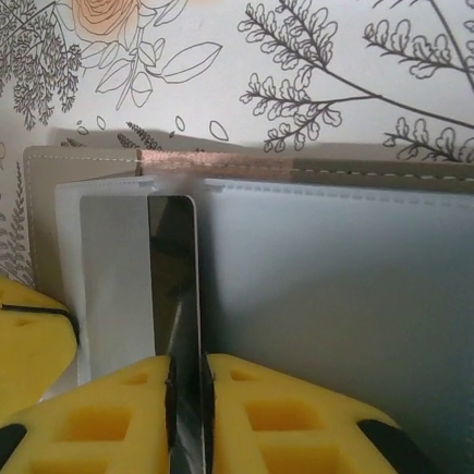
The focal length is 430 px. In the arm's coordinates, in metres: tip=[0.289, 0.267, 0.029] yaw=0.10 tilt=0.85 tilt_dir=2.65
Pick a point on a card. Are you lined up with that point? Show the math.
Card: at (172, 267)
Spot straight below the gripper: (222, 360)
Offset right in the image ≈ -0.012 m
Offset up in the image ≈ 0.022 m
Image right, in the arm's axes = (cos(yaw), sin(yaw)) = (cos(0.10), sin(0.10)) = (0.995, 0.100)
Image up, in the arm's axes = (-sin(yaw), cos(yaw)) = (-0.100, 0.995)
Move = offset right × image right + offset up × image up = -0.012 × (0.995, 0.100) + 0.022 × (-0.100, 0.995) = (-0.014, 0.021) m
New position = tip + move = (0.289, 0.267) + (-0.014, 0.021) = (0.275, 0.288) m
Length of the move = √((-0.014)² + 0.021²) = 0.025 m
Lined up (within 0.02 m)? 0.025 ≥ 0.02, so no
